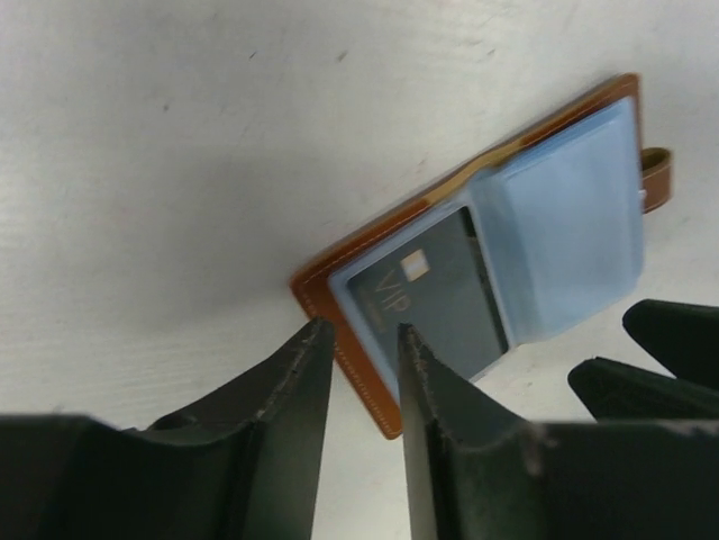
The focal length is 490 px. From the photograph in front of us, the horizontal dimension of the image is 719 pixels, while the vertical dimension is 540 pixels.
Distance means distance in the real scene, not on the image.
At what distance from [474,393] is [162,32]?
0.115 metres

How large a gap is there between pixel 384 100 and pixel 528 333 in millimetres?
128

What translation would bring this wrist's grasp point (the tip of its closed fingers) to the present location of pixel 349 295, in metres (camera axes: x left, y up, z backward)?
(0.004, 0.010, -0.024)

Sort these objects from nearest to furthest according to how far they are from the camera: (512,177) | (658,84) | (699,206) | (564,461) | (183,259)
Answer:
1. (564,461)
2. (183,259)
3. (512,177)
4. (658,84)
5. (699,206)

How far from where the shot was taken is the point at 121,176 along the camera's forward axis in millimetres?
137

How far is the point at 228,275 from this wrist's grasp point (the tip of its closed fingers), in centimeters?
4.9

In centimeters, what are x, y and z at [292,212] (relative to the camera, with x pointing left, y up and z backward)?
(2.2, 1.9, -16.2)

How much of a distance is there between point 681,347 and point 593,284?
2.64 inches

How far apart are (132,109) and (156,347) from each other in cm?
7.6

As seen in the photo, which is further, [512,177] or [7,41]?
[512,177]

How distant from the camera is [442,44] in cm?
15.6

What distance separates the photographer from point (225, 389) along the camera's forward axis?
9.1 centimetres

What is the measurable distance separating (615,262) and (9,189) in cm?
23.1

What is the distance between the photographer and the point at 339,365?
0.193 metres

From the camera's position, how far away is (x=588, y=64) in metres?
0.183

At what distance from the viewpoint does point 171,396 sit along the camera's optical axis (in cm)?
17.5

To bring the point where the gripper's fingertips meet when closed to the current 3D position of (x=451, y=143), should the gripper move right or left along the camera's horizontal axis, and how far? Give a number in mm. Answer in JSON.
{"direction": "right", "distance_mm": 32}

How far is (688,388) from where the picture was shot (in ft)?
0.401

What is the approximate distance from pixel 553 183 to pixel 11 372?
0.193 meters

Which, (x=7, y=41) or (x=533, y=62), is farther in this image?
(x=533, y=62)

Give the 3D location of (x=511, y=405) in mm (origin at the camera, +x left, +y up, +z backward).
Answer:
(-85, -75, -265)

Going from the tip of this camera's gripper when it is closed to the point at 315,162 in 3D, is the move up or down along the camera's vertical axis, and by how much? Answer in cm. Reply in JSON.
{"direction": "up", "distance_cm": 5.3}

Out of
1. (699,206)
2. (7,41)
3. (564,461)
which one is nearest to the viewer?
(564,461)

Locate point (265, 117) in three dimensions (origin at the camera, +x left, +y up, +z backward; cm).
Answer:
(2.7, 4.5, -14.5)

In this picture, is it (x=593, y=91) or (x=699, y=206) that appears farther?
(x=699, y=206)

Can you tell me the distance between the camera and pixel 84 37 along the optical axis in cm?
12.0

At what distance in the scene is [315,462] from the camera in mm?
118
